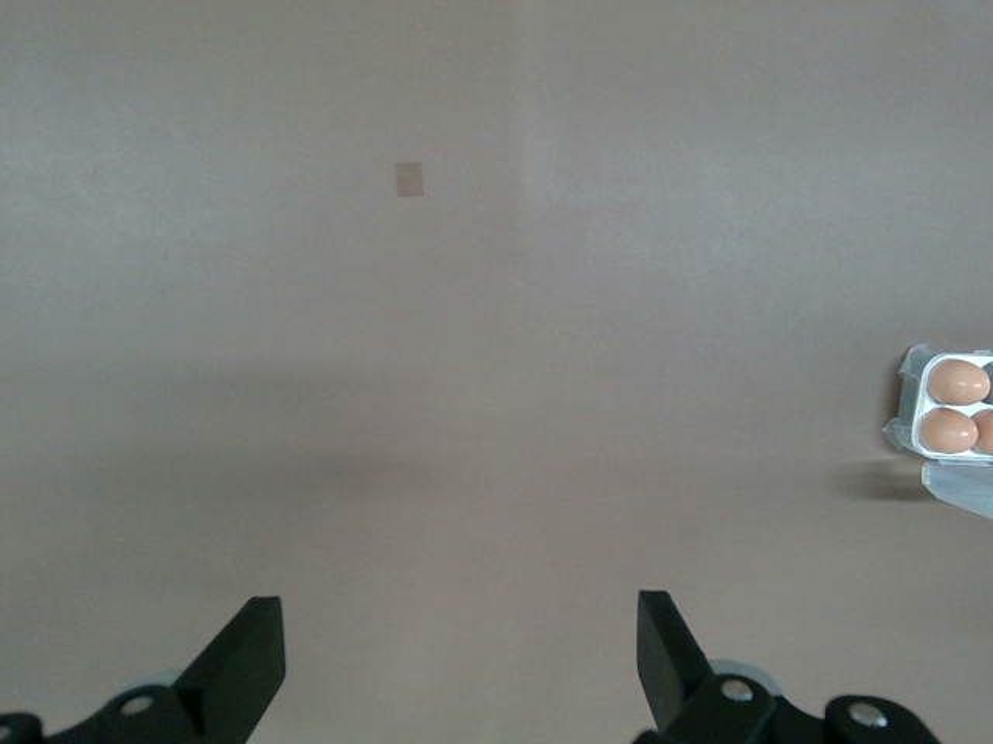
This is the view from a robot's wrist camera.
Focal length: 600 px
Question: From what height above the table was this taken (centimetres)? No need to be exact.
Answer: 57 cm

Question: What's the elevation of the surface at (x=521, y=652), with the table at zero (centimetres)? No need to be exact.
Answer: 0 cm

